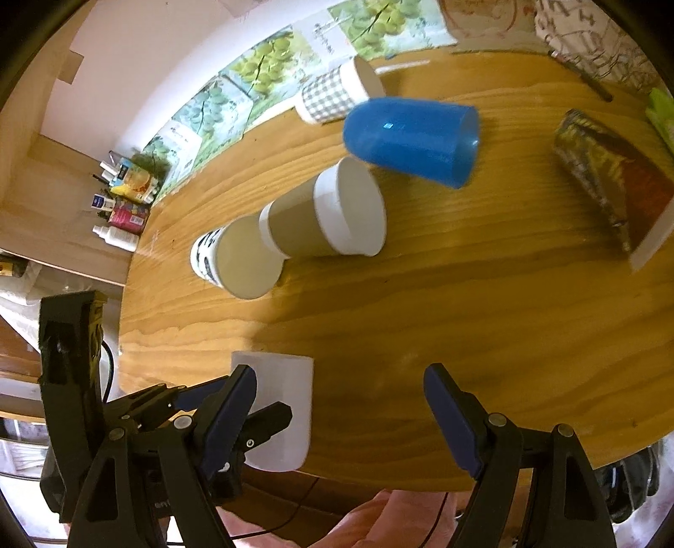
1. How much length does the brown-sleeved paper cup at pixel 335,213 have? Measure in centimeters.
9 cm.
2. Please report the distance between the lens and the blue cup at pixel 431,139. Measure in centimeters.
14 cm.
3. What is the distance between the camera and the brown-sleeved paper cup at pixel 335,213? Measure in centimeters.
15 cm.
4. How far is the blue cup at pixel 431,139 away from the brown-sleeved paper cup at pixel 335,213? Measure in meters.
0.08 m.
